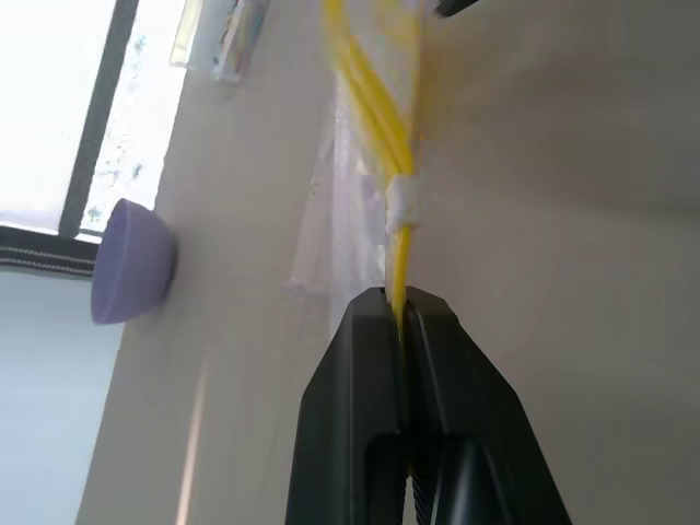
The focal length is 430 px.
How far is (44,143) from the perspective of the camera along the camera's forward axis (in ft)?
2.289

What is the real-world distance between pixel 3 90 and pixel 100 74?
13.7cm

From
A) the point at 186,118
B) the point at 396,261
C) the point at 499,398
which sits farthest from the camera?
the point at 186,118

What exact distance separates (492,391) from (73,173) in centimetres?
85.0

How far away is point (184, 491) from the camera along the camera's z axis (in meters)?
0.341

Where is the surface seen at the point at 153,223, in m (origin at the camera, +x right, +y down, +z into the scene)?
(-0.202, -0.046, 0.443)

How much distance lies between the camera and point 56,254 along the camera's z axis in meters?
0.747

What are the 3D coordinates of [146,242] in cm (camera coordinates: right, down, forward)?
(-20.6, -2.6, 43.4)

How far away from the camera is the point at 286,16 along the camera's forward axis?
35.5 cm

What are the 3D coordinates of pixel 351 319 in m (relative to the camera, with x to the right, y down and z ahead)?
(0.000, 0.009, 0.077)

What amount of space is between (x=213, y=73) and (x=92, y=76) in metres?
0.423

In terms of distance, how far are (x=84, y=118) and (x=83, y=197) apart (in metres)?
0.135

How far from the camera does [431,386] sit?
0.213 ft

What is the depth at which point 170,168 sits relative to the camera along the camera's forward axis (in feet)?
1.851

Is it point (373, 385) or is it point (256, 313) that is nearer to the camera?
point (373, 385)

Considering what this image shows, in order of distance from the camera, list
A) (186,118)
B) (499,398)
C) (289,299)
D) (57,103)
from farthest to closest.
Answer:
1. (57,103)
2. (186,118)
3. (289,299)
4. (499,398)

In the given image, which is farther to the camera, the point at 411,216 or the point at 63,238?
the point at 63,238

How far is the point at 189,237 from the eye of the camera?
1.457 feet

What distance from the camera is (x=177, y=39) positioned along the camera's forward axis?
1.500 feet

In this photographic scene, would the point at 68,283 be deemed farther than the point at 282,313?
Yes

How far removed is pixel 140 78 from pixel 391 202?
839 millimetres

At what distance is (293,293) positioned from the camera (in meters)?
0.262

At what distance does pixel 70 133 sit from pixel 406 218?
81.8cm
